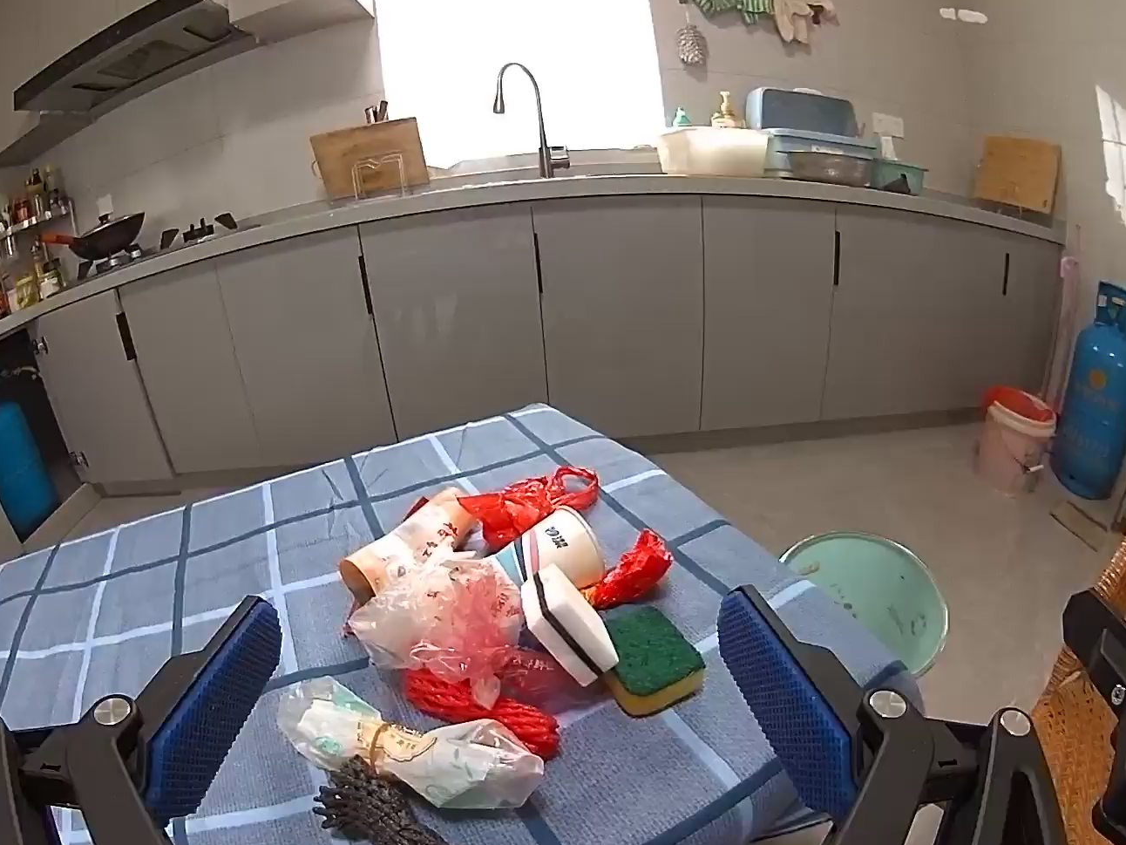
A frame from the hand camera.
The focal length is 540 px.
Input: Which is the more faraway one, the checked tablecloth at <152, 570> or the pink-printed plastic bag?
Output: checked tablecloth
Input: Quick one: depth of the green scouring sponge at <654, 657>? Answer in centimeters. Just the number.
Output: 30.0
Input: What's the actual width across the white eraser sponge at <566, 623>? Answer in centimeters. Just the number.
Output: 3.5
